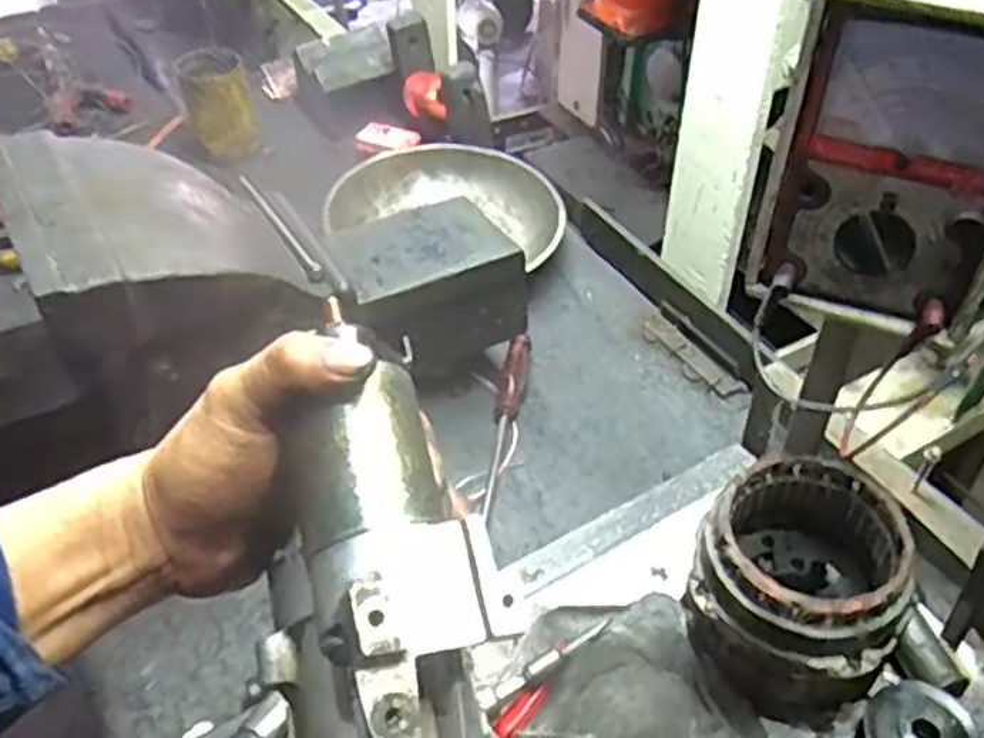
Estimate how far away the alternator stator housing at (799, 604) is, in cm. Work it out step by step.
Opposite edges: (799, 456), (799, 720)
Real span ≈ 17.0 cm
Span in pixels = 720 - 456 = 264 px
Focal length ≈ 880 px
Depth = focal length * real span / span in pixels = 880 * 17.0 / 264 = 56.7 cm
